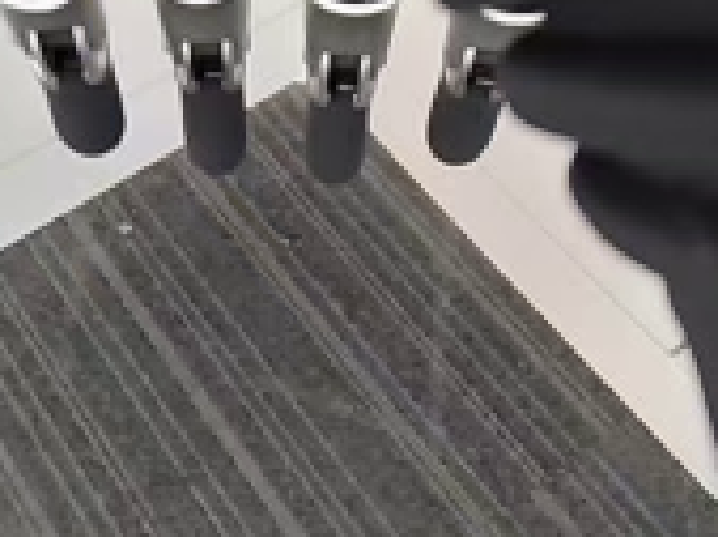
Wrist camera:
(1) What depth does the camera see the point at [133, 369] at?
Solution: 665 mm.
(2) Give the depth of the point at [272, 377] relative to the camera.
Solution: 661 mm.
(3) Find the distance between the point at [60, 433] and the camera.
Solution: 642 mm.
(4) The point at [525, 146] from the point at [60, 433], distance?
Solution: 427 mm.
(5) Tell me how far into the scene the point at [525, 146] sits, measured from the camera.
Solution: 666 mm.
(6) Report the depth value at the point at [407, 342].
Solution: 673 mm.
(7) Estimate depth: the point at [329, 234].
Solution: 717 mm.
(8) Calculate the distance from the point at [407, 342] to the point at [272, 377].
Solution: 112 mm.
